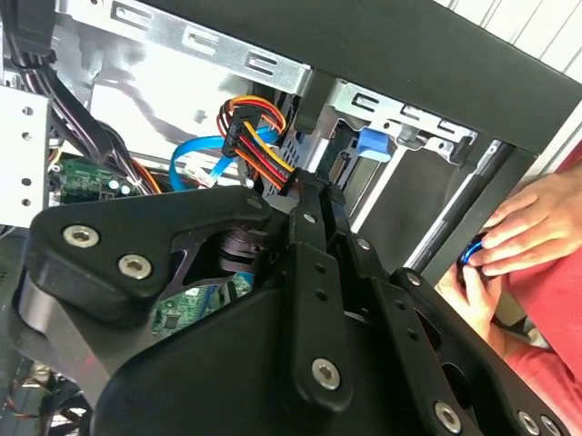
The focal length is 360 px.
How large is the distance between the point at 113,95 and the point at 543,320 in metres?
0.763

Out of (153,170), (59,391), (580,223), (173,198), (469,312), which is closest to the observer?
(173,198)

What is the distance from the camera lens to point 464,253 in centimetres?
46.0

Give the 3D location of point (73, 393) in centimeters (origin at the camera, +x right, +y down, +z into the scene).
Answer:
(-21.3, 17.5, 35.2)

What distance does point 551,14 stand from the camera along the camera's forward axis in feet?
1.076

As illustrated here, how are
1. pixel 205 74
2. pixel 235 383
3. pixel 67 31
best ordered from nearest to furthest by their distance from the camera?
1. pixel 235 383
2. pixel 67 31
3. pixel 205 74

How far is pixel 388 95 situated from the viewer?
148mm

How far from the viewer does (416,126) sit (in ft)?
0.537

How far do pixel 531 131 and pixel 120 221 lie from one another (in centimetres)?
18.6

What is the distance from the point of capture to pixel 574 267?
0.615 m

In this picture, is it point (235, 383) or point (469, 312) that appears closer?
point (235, 383)

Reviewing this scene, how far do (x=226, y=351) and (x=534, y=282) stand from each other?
774 mm

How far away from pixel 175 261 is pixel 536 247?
17.86 inches

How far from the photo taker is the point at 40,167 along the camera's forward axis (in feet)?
0.462

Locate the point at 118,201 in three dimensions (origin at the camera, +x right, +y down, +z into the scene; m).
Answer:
(-0.039, -0.003, 0.082)

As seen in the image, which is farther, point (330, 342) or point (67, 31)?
point (67, 31)

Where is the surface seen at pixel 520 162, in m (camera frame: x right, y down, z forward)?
(0.119, -0.028, 0.184)

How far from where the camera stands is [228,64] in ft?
0.424

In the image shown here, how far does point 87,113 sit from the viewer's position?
0.171 m

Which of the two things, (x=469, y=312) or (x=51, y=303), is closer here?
(x=51, y=303)

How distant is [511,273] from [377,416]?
77.6cm

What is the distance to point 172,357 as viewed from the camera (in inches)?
2.39
